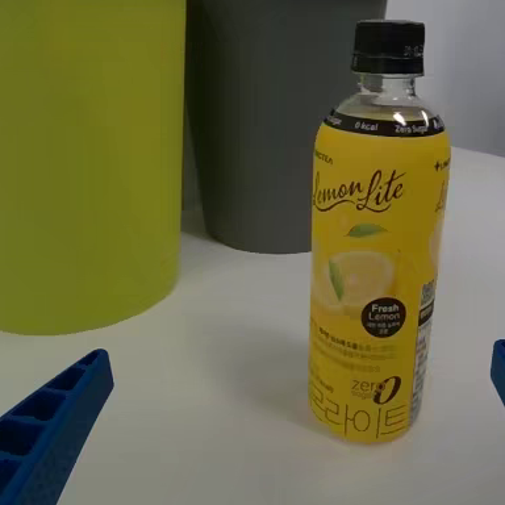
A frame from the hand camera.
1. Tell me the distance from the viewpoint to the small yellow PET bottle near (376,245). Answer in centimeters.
22.7 centimeters
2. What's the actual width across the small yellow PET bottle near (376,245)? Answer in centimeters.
6.0 centimeters
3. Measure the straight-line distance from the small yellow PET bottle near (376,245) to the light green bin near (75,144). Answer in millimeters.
197 millimeters
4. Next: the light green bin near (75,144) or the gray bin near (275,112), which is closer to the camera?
the light green bin
